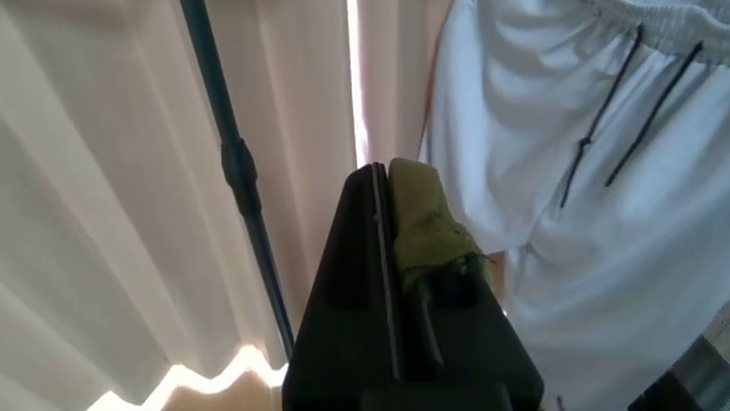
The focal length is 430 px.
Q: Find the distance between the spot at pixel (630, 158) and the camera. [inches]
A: The depth is 18.3 inches.
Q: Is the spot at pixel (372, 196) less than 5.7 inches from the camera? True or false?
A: True.
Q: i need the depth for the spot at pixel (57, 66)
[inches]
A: Its depth is about 19.2 inches.
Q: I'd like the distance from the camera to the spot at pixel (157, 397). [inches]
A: Looks like 42.8 inches.
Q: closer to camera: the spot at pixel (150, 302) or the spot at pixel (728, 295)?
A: It's the spot at pixel (728, 295).
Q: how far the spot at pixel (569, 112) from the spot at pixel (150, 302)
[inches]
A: Roughly 32.3 inches in a straight line.
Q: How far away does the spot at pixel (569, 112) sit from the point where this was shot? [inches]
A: The camera is 19.3 inches from the spot at pixel (569, 112).
